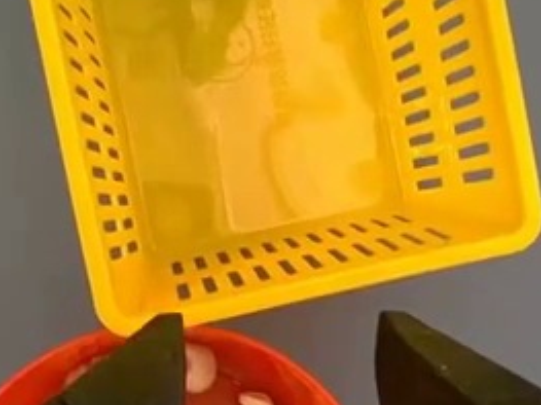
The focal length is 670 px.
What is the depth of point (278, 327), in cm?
21.8
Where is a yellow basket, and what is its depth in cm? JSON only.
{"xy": [291, 114], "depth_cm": 21.5}
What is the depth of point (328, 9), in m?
0.216
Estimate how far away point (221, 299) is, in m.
0.161
